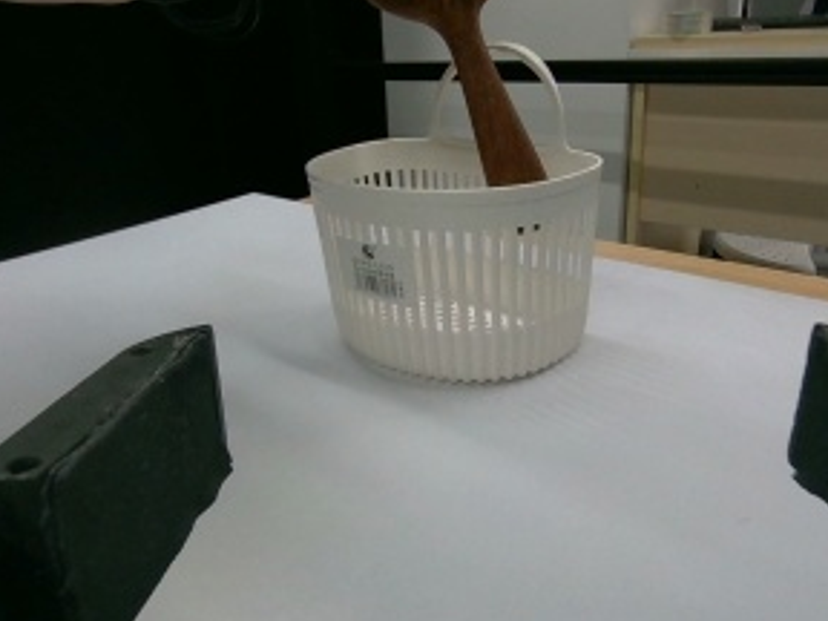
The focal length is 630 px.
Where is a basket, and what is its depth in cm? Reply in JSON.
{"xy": [455, 257], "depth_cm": 28.2}
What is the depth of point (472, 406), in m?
0.298
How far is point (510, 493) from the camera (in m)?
0.242
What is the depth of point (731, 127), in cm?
133.2
